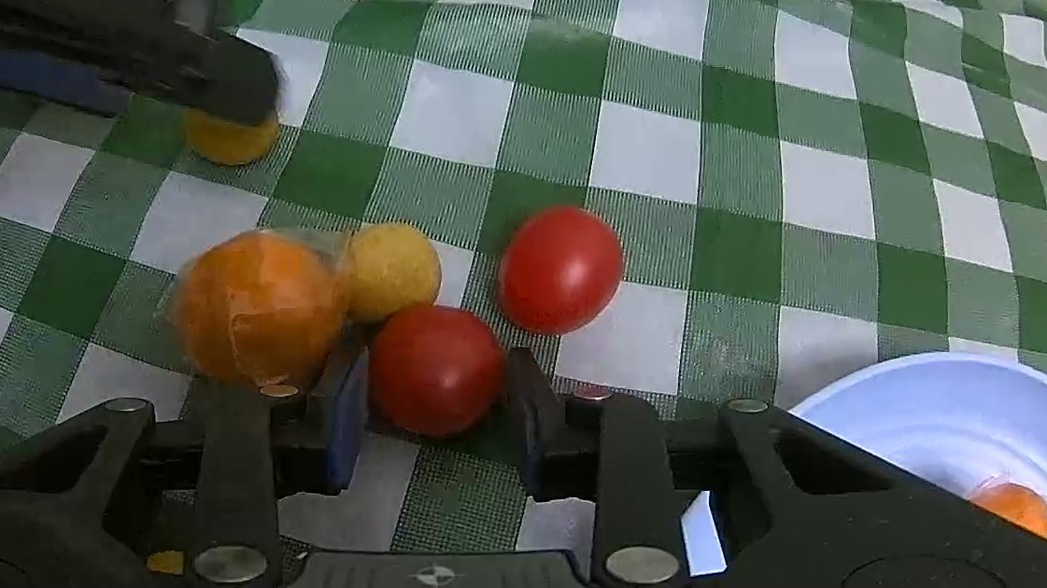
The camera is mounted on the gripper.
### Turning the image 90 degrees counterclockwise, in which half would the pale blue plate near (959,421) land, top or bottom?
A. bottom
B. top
B

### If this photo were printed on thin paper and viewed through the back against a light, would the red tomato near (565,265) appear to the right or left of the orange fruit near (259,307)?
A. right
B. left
B

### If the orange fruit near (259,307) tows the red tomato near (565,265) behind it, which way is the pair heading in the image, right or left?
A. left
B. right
A

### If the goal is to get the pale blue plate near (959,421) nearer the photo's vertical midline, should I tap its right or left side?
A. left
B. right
B

